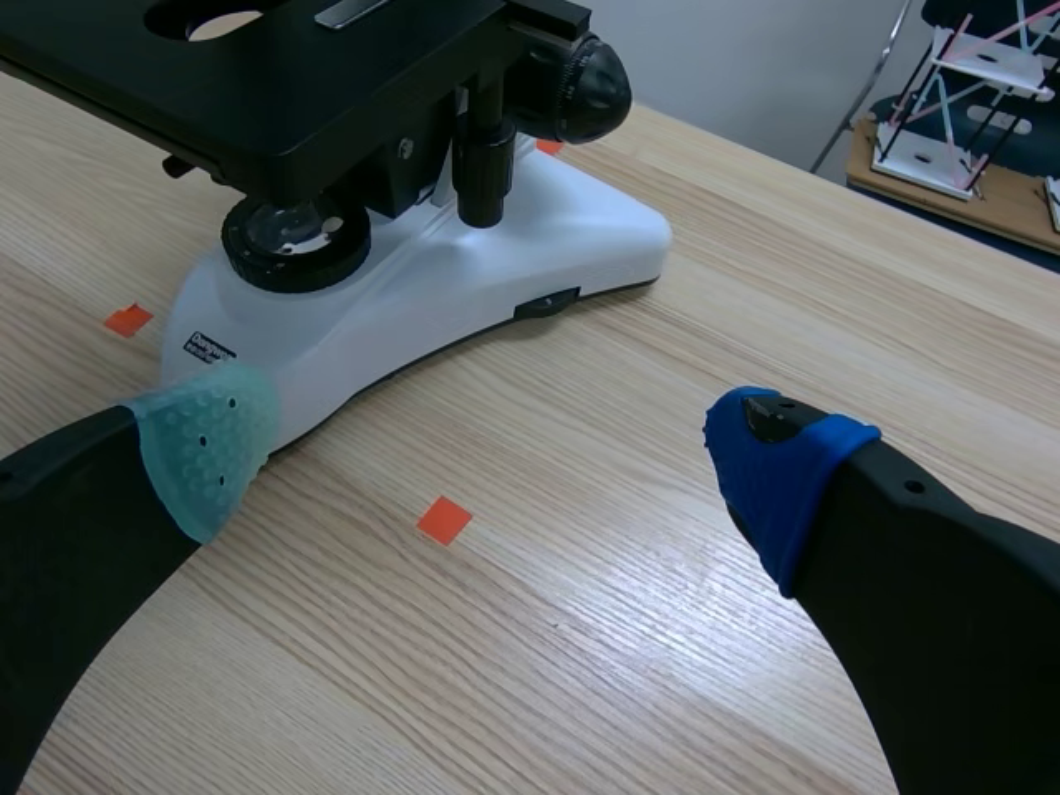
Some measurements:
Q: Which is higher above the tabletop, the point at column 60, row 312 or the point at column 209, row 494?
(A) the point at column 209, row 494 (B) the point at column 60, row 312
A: A
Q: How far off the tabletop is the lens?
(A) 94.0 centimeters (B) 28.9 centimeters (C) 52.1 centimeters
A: B
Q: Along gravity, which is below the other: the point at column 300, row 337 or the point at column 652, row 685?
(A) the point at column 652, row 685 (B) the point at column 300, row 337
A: A
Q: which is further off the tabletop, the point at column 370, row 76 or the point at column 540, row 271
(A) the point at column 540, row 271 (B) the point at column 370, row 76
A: B
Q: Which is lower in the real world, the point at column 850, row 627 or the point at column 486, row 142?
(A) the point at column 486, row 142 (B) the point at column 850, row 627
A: A
